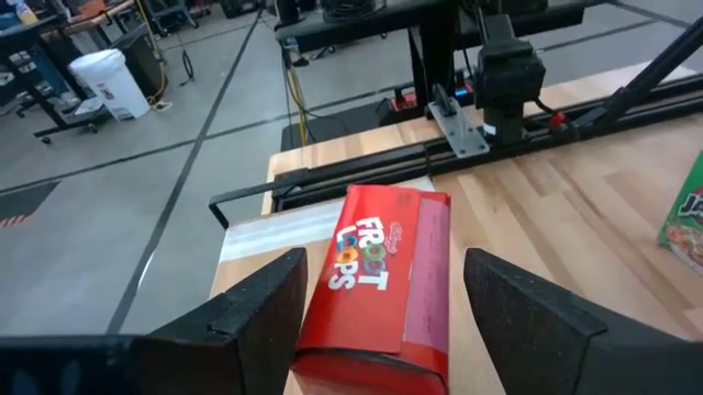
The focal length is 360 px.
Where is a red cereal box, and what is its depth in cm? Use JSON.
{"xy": [371, 350], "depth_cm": 9.0}
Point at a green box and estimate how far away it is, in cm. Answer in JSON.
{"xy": [682, 229], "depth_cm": 35.1}
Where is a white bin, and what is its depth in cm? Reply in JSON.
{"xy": [99, 67], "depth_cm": 309.8}
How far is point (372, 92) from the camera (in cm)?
273.3
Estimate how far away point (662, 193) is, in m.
0.428
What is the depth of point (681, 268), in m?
0.357
